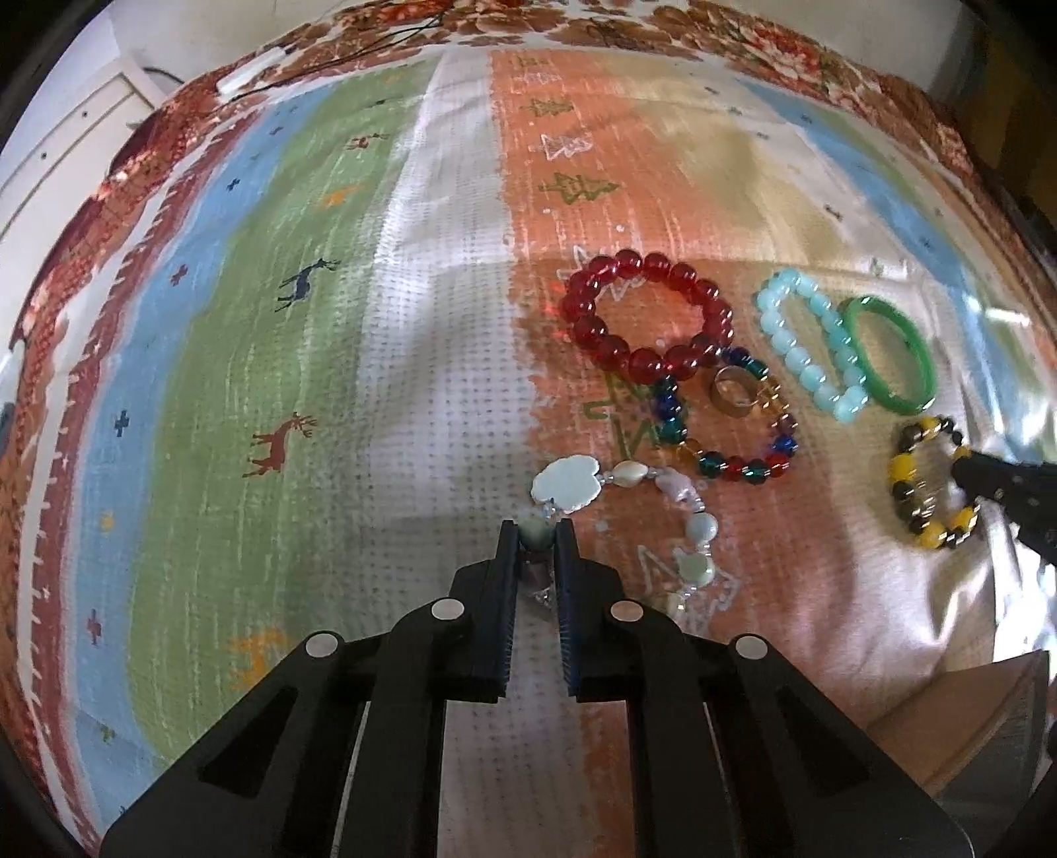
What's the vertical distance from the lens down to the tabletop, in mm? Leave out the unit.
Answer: 126
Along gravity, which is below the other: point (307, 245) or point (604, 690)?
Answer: point (307, 245)
